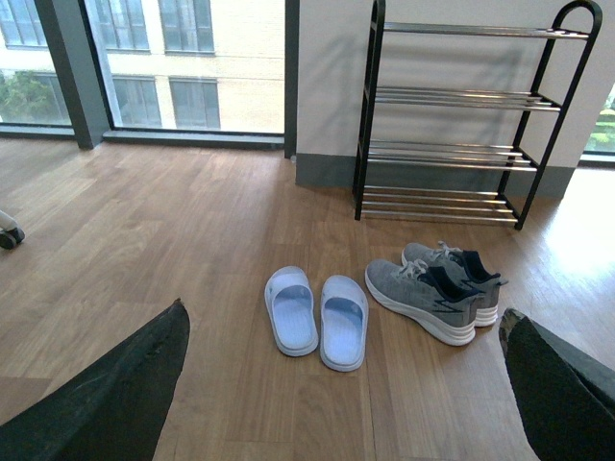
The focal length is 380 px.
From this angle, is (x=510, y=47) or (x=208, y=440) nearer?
(x=208, y=440)

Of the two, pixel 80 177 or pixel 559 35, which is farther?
pixel 80 177

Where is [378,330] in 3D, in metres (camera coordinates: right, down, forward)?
(0.144, 0.191, 0.773)

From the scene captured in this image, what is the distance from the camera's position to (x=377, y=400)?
643 millimetres

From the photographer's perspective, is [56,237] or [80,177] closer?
[56,237]

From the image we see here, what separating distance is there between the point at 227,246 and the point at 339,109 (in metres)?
0.55

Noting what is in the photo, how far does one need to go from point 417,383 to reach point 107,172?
53.86 inches

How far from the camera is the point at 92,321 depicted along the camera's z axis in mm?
785

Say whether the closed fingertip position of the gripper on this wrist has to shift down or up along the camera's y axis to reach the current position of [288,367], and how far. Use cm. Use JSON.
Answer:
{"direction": "down", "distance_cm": 21.8}

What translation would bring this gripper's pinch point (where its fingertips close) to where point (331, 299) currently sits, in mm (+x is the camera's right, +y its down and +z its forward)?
(41, 108, 686)

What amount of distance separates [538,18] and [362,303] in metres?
0.91

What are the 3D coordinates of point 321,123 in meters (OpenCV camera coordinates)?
(0.046, -0.359, 1.222)

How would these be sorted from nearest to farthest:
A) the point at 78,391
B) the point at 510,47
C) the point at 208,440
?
the point at 78,391 < the point at 208,440 < the point at 510,47

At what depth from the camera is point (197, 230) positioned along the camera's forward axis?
43.51 inches

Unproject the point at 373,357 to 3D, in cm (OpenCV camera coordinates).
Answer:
(12.5, 22.8, 71.9)

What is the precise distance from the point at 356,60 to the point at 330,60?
2.99 inches

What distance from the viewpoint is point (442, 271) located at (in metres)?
0.79

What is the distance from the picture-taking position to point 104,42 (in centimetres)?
170.3

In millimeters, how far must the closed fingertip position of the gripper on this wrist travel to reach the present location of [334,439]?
567

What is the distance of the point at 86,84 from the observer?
1.67 metres

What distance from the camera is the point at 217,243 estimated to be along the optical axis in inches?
41.03

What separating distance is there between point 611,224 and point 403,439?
972 mm

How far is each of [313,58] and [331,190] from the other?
1.366ft

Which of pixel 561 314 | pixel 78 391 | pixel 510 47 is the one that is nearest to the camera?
pixel 78 391

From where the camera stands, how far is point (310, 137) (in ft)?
4.10

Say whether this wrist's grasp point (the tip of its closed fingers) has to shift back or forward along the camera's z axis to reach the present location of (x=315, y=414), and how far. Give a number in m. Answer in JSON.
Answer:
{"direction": "forward", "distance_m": 0.520}

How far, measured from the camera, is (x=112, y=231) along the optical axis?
1103 millimetres
